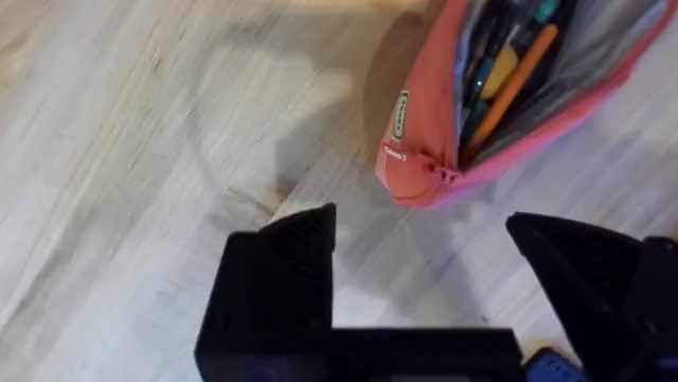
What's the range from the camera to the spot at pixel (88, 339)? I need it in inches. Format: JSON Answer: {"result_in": 14.6}
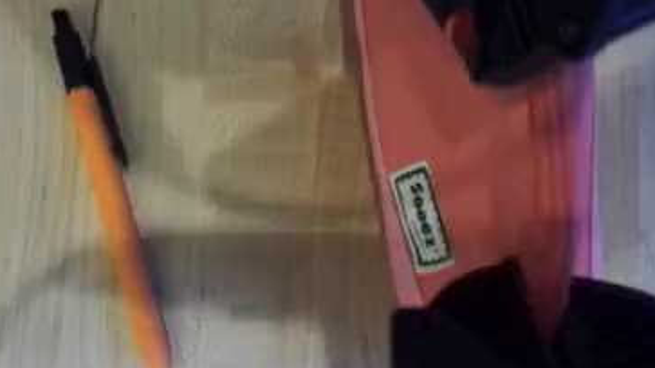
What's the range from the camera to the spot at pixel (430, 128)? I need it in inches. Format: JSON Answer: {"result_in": 8.5}
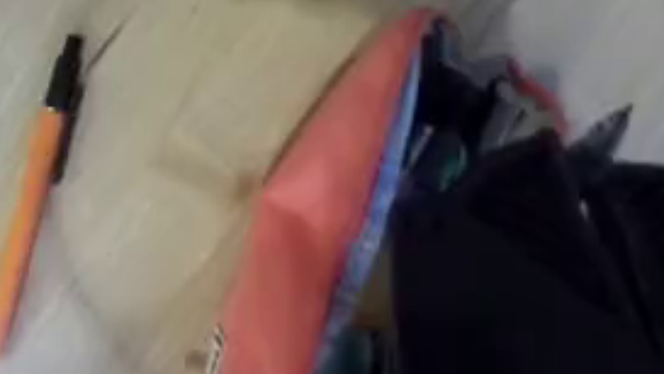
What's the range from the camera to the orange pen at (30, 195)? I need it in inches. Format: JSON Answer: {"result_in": 15.2}
